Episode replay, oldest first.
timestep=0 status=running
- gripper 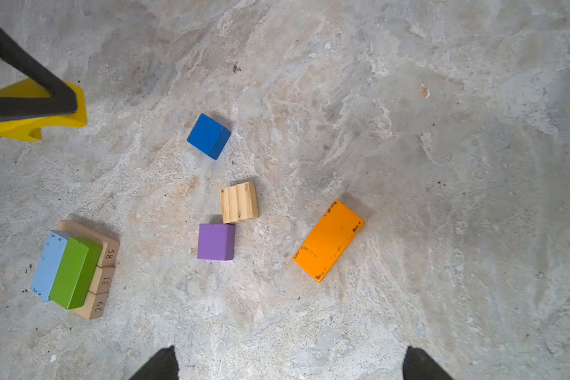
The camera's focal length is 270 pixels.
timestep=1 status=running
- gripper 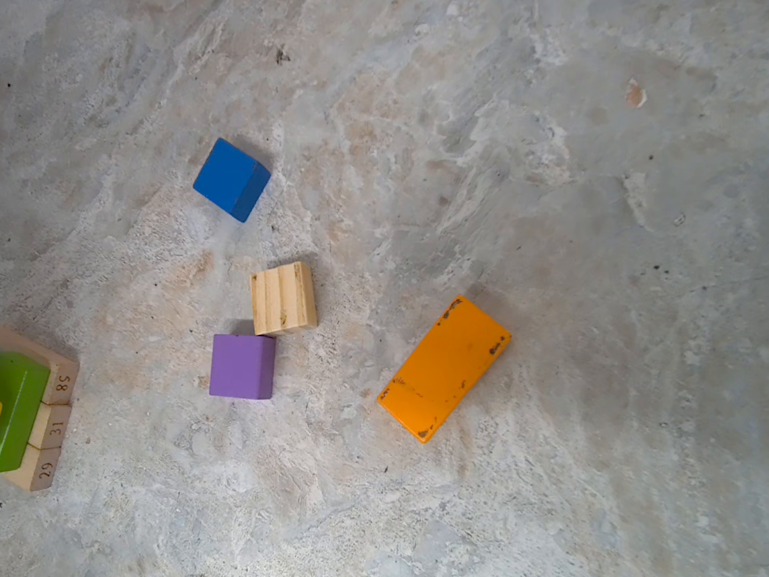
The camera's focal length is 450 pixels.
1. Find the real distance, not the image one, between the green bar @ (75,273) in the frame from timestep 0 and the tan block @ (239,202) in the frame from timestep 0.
0.175 m.
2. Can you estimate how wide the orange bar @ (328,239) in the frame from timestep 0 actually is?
0.028 m.
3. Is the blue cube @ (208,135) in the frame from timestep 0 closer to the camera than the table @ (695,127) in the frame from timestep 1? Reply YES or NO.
NO.
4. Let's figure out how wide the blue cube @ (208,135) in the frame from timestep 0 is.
0.034 m.
